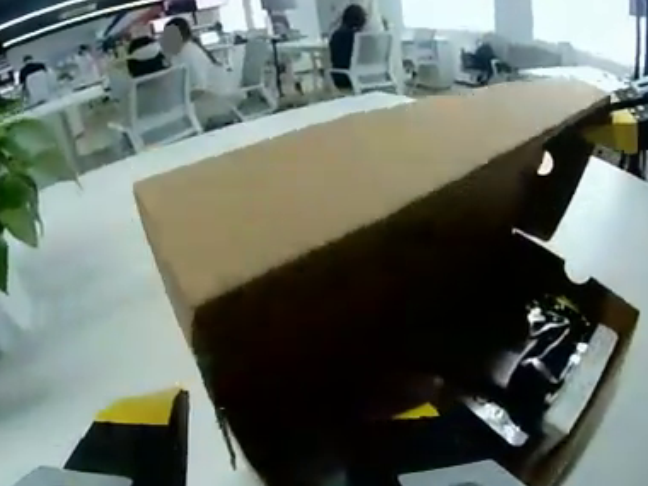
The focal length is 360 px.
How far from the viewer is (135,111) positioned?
5.921ft

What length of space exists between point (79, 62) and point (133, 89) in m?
4.24

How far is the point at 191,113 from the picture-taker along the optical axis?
2.16m

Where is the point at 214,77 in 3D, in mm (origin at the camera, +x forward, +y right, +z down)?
(2367, -768, -1217)

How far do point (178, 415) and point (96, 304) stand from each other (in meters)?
0.37

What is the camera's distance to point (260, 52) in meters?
2.69

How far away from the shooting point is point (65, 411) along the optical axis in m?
0.25

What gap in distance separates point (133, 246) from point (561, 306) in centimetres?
53.1

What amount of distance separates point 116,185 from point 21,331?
1.405 ft

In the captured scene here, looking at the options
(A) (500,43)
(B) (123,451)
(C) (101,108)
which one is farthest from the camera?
(A) (500,43)

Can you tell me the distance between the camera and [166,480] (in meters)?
0.06

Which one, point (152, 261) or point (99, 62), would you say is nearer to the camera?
point (152, 261)

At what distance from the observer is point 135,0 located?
4.60 metres

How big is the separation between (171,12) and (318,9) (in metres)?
3.88

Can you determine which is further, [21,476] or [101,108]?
[101,108]

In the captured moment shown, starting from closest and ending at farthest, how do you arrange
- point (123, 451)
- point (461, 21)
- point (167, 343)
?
point (123, 451) → point (167, 343) → point (461, 21)

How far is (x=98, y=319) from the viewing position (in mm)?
353

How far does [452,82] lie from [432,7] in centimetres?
140.3

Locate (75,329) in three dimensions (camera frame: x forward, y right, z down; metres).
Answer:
(0.335, -0.279, 0.104)

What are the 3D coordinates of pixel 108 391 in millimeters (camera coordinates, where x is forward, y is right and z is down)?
(276, -196, 144)

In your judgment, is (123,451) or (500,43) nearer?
(123,451)

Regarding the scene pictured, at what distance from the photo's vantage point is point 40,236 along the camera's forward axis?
0.51 meters

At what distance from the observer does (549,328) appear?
247mm
